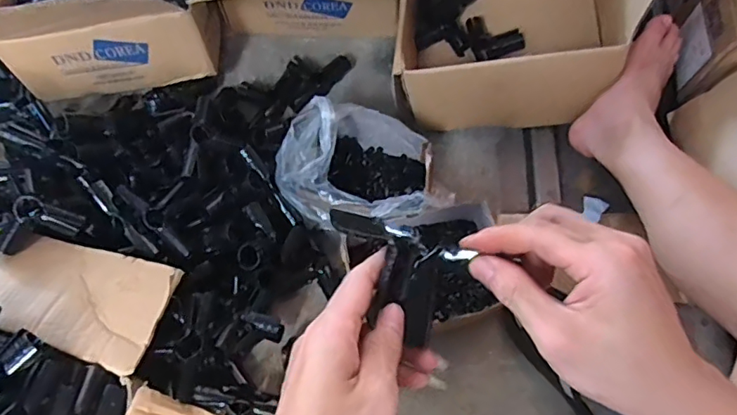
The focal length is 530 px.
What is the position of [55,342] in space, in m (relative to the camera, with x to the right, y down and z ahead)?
(-0.362, 0.156, 0.608)

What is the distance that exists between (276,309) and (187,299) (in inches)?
4.70

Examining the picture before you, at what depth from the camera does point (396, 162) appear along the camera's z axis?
85.7cm

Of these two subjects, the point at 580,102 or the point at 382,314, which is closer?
the point at 382,314

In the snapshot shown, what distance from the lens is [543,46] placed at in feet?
3.266

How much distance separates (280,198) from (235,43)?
1.322ft

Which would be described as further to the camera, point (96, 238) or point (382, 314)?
point (96, 238)

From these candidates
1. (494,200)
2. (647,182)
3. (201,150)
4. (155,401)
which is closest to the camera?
(155,401)

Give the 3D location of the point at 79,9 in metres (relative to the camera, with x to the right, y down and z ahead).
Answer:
(-0.409, -0.280, 0.745)

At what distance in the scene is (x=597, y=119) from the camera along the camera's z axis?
769 mm

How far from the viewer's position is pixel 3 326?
61.4cm

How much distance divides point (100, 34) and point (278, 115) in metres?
0.296

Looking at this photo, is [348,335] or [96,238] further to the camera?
[96,238]

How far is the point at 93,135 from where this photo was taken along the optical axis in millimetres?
755

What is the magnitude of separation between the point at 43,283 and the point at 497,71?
2.256ft

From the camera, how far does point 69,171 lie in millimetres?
754

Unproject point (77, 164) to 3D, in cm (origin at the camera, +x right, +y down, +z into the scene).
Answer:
(-41.8, -6.1, 75.7)

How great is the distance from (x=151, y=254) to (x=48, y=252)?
0.418 feet

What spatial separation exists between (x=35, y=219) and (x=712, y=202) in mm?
832

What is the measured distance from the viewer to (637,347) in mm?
265

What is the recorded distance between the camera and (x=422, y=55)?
96.3 cm

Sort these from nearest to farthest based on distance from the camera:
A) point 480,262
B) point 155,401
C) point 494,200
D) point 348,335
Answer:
1. point 348,335
2. point 480,262
3. point 155,401
4. point 494,200

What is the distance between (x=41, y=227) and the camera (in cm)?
71.0
